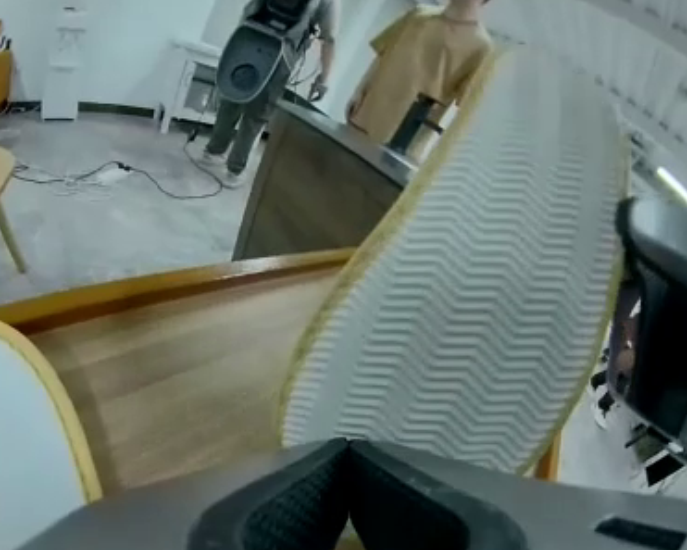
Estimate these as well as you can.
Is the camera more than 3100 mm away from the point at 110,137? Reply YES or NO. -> NO
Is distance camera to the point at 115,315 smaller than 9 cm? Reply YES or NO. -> NO
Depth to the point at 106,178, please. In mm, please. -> Depth: 1243 mm.
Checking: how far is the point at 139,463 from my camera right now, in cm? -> That's 8.9 cm.
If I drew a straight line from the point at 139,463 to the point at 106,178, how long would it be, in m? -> 1.776 m
